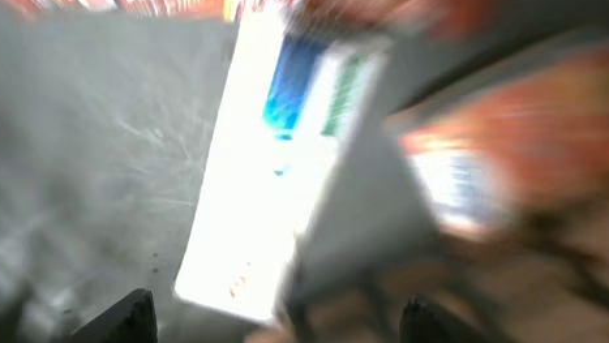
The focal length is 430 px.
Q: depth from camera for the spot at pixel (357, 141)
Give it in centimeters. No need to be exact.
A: 18 cm
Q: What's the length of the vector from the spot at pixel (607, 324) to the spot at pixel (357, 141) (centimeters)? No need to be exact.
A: 10 cm
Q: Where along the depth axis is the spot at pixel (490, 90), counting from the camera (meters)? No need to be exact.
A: 0.16 m
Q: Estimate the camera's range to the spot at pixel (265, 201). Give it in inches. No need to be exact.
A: 8 in
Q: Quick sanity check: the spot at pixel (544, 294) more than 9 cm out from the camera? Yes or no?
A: yes
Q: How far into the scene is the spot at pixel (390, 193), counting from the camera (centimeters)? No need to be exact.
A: 19 cm
